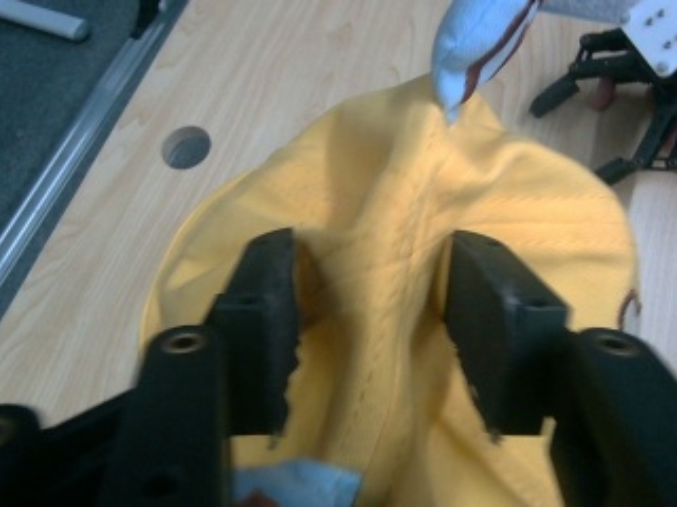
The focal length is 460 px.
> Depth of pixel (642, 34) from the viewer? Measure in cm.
Looks like 31.0 centimetres.
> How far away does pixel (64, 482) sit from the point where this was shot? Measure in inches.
That's 2.5 inches.
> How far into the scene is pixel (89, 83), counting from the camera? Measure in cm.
126.4 centimetres from the camera.
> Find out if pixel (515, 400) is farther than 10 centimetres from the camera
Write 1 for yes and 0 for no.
0
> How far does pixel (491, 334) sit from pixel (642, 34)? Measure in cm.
approx 33.0 centimetres
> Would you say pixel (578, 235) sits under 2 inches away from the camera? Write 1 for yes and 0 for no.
0
